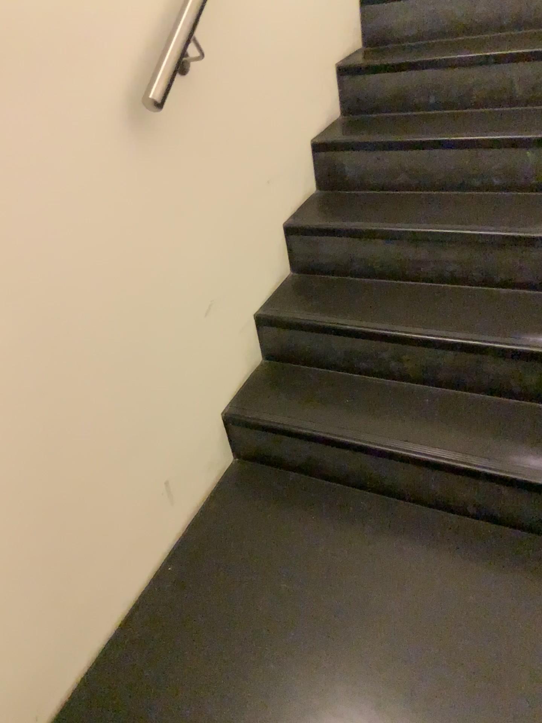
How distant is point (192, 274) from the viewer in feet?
4.88

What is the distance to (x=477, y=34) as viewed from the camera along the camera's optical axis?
2.03m

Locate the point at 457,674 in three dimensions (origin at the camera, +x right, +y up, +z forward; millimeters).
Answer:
(372, -637, 1187)

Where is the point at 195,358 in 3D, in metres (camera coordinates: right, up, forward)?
(-0.19, -0.01, 1.55)

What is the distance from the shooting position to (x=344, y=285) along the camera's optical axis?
6.09ft

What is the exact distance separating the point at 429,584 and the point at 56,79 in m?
1.28

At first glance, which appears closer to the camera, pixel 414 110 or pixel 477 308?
pixel 477 308

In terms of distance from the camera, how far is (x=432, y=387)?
63.5 inches

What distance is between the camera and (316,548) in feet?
4.88

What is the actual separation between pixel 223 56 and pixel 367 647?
4.61 feet

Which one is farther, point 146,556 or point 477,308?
point 477,308

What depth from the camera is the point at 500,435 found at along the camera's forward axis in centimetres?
144

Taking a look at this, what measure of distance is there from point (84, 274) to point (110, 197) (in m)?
0.16

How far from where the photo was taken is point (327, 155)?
196cm

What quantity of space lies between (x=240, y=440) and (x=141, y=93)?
940 mm

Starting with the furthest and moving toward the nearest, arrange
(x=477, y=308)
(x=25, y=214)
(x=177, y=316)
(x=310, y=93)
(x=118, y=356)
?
(x=310, y=93), (x=477, y=308), (x=177, y=316), (x=118, y=356), (x=25, y=214)

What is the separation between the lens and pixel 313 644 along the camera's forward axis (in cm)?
129

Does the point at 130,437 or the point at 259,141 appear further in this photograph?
the point at 259,141

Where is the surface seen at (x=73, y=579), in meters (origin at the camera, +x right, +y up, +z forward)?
(-0.41, -0.47, 1.25)

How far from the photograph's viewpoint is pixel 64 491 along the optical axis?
3.92 ft

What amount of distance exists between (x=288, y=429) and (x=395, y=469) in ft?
0.99

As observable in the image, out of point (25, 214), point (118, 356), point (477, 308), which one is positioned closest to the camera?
point (25, 214)

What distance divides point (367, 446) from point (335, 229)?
700 mm
